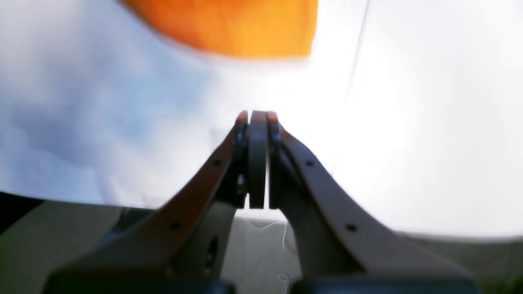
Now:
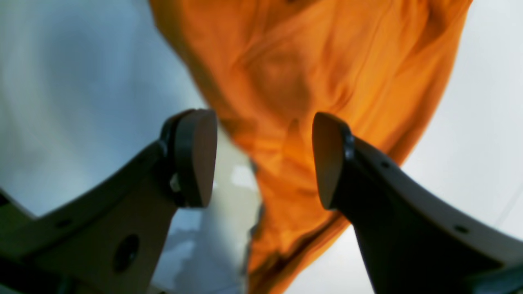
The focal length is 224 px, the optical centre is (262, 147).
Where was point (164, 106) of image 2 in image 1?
out of view
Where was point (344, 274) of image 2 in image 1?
[247, 93]
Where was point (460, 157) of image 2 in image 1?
out of view
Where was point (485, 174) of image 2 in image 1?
out of view
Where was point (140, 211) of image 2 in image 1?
on the gripper
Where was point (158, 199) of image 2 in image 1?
on the gripper
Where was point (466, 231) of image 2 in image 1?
on the gripper
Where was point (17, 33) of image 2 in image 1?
out of view
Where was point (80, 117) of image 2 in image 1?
out of view
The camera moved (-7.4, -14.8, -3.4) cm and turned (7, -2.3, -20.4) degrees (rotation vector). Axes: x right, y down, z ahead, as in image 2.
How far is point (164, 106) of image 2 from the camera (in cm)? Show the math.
In image 1: out of view, so can't triangulate
Depth by eye ≈ 20.7 cm
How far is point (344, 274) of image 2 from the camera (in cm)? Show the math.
In image 1: (247, 93)
Lens distortion: small
Corrected for the turn = (247, 93) rotated by (-7, 2.3, 20.4) degrees = (271, 121)
Disparity in y = 121 - 274 = -153 px
Pixels from centre = 121 - 147 = -26 px
Depth = (focal length * move down - pixels from centre * move ahead) / disparity = (224 * (-14.8) - (-26) * (-3.4)) / (-153) = (-3315.2 - 88.4) / (-153) = -3403.6 / (-153) = 22.2 cm
